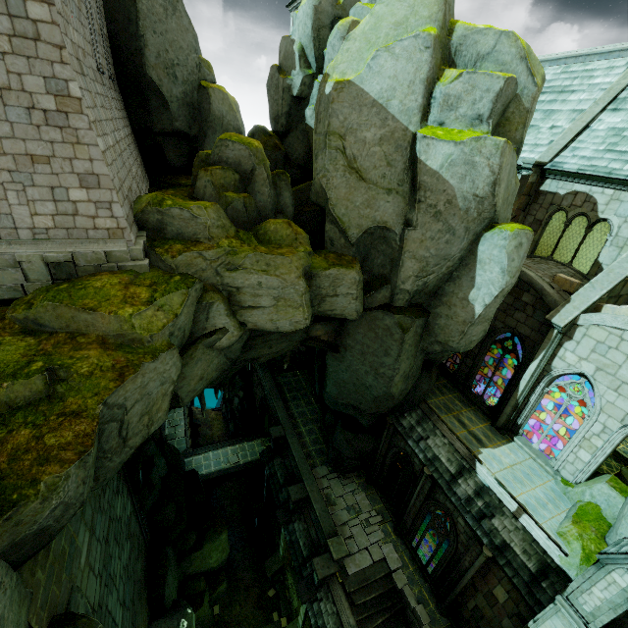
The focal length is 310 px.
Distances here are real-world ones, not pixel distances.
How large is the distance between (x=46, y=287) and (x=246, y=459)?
962 inches

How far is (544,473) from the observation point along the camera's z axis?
45.0ft

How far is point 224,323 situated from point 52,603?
727 cm

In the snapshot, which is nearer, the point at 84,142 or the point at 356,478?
the point at 84,142

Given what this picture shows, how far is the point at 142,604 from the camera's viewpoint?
556 inches

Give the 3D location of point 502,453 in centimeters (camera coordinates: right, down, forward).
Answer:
(864, 640, 1437)

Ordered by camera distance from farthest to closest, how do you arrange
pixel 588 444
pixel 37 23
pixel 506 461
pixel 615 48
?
1. pixel 615 48
2. pixel 506 461
3. pixel 588 444
4. pixel 37 23

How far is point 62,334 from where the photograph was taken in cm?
760

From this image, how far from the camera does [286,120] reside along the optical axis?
19.2 m

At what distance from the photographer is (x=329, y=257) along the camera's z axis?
12430 millimetres

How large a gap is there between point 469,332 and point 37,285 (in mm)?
14458

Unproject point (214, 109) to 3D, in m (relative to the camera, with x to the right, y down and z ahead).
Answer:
(-5.48, -11.26, 17.28)

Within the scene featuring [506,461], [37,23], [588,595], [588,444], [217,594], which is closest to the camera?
[37,23]

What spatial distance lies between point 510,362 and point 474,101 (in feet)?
95.6

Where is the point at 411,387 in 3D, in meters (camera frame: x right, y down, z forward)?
(5.10, 3.82, 16.41)

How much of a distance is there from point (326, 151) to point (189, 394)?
9847mm

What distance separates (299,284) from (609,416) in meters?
12.5

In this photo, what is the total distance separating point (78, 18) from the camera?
9.15 metres

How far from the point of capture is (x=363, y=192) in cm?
1170

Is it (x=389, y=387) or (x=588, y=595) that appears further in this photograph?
(x=389, y=387)

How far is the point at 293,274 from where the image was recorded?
1090 centimetres

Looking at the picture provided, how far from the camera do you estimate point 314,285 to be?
39.1ft

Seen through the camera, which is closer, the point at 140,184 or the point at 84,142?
the point at 84,142
